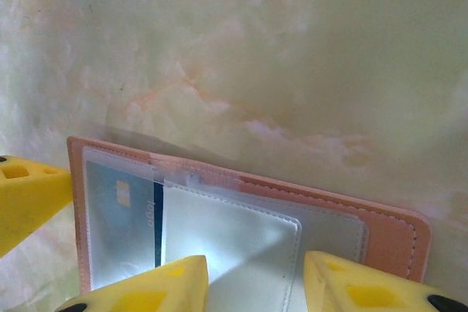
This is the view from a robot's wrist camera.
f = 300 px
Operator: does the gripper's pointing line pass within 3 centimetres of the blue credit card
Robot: no
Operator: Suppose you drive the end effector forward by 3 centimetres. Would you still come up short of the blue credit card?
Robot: yes
